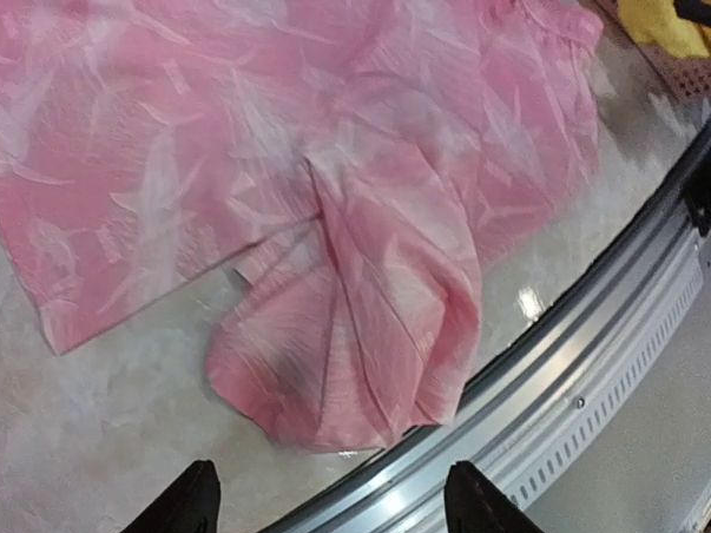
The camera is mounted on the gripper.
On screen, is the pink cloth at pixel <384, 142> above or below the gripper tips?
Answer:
Above.
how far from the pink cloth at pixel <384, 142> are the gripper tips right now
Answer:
18.5 cm.
